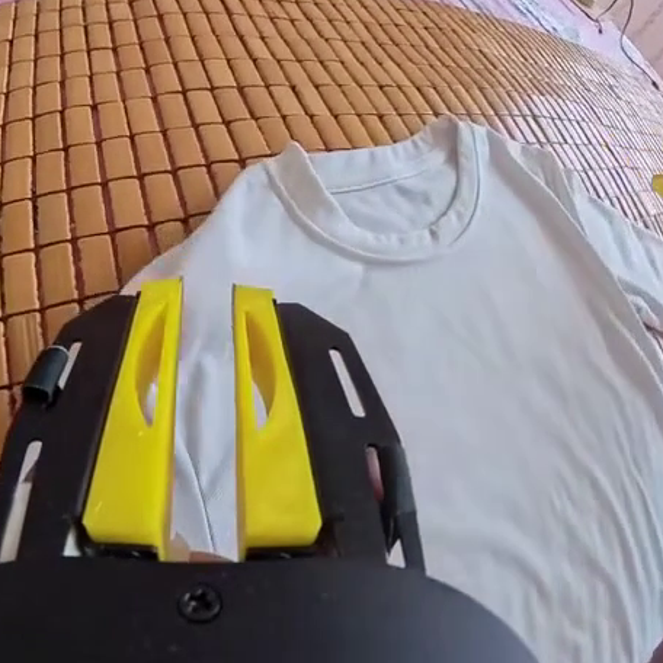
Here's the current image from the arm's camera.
1. How do the spot at pixel (515, 268) and the spot at pixel (202, 580) compare, which is closer to the camera?
The spot at pixel (202, 580).
2. How much farther off is the spot at pixel (355, 101) than the spot at pixel (194, 197)? Use inches.
Roughly 3.5 inches.
3. Find the distance between the spot at pixel (316, 96) and the camera. Use inches.
Roughly 13.0 inches.
4. How far from the camera would you say the spot at pixel (124, 550) is? Use inches.
Roughly 2.3 inches.
5. Compute the depth of the spot at pixel (390, 374) in camera coordinates. Use inches.
Roughly 10.5 inches.
